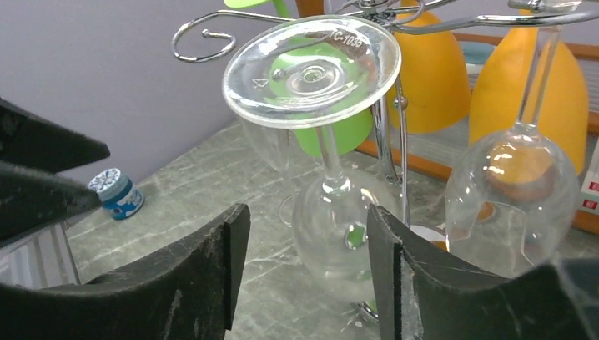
distance camera the small blue-capped jar near (117, 194)
No need to be exact.
about 63 cm
distance camera the surface at (360, 157)
No need to be exact.
about 60 cm
distance camera the surface at (274, 113)
No need to be exact.
about 13 cm
